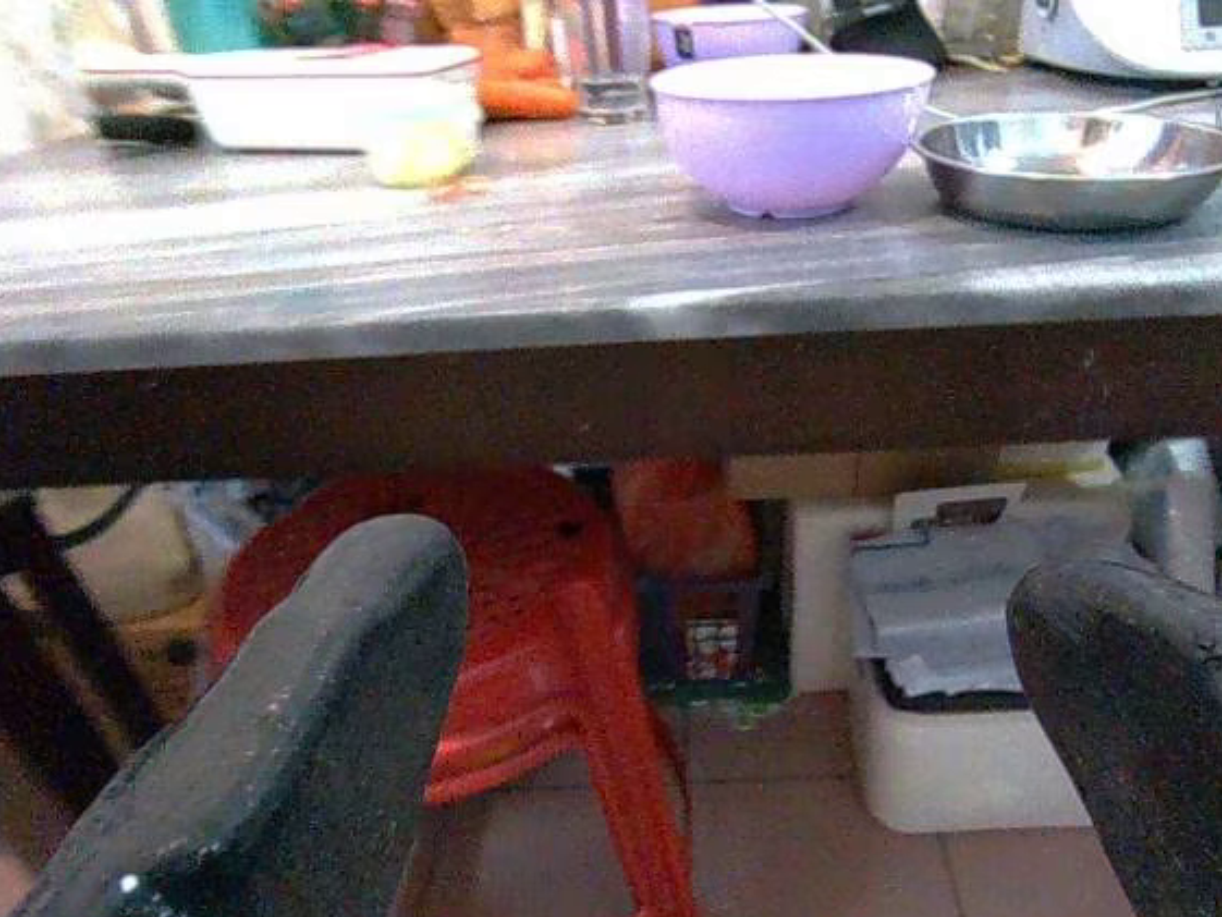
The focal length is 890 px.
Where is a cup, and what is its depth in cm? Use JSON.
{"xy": [597, 33], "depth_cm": 64.7}
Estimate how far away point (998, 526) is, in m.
0.95
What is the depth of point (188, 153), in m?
0.68
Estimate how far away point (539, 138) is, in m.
0.66
